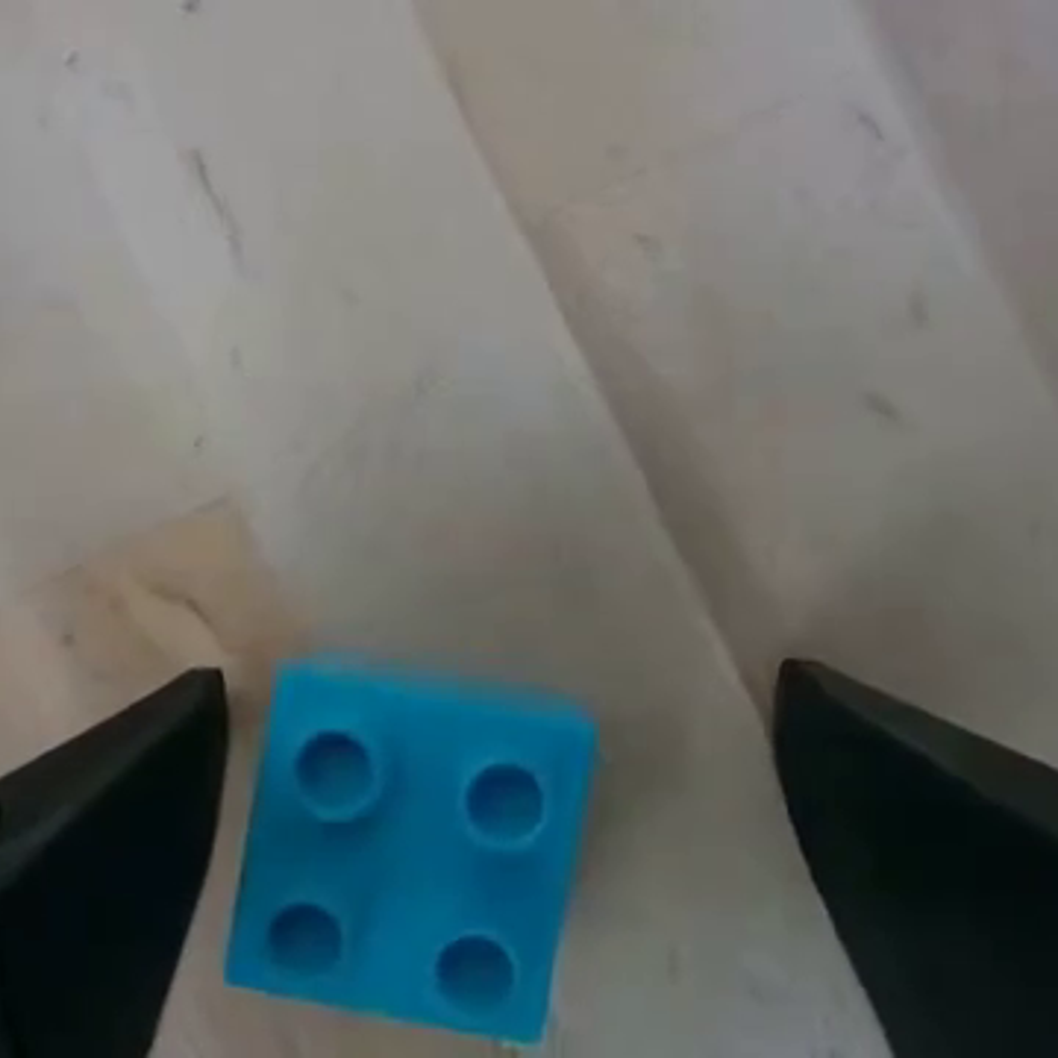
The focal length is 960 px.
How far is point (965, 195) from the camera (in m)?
0.102
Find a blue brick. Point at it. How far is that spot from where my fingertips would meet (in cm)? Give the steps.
Where the fingertips would meet: at (508, 706), depth ~ 11.0 cm
Blue brick: at (421, 789), depth ~ 8.7 cm
Ahead = object depth - fingertip depth = 8.7 - 11.0 = -2.3 cm
Right of the fingertips ~ -1.0 cm
Down from the fingertips ~ 0.4 cm
Straight-line distance = sqrt(ahead**2 + right**2 + down**2) = sqrt((-2.3)**2 + (-1.0)**2 + 0.4**2) = 2.5 cm
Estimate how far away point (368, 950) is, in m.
0.087
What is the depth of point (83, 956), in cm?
7.2
